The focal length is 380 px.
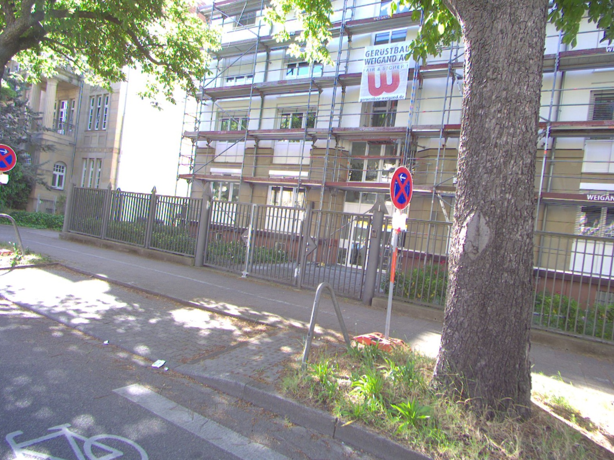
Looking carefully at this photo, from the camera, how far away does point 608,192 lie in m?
11.0

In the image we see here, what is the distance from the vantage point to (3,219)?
63.7 ft

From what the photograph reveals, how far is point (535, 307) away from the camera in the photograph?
10.6ft

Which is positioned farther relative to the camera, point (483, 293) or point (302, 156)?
point (302, 156)

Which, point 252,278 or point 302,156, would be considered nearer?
point 252,278

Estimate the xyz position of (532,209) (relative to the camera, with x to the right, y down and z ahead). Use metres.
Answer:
(1.90, -0.17, 3.11)

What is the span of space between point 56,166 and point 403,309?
2650cm

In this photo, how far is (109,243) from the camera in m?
13.5

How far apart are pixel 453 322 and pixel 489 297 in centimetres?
460

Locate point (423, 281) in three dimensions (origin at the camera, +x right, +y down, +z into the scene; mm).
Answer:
(2620, 1100, 8327)

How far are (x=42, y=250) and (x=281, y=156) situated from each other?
9.78 metres

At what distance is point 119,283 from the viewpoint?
8.03 meters

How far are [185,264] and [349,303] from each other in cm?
547

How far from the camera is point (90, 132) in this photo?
1008 inches

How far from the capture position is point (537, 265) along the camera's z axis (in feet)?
10.6

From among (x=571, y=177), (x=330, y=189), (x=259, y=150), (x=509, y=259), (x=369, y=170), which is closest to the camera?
(x=509, y=259)

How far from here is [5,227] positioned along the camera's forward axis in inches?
702

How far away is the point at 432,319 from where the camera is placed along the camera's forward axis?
7521mm

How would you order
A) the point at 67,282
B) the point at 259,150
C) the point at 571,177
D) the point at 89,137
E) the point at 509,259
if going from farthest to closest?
the point at 89,137, the point at 259,150, the point at 571,177, the point at 67,282, the point at 509,259

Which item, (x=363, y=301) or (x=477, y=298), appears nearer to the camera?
(x=477, y=298)

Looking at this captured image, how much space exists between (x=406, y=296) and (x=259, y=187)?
10903 mm

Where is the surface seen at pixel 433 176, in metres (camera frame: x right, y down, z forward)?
(4.61, -1.89, 13.64)

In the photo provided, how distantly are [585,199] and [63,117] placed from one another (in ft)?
110
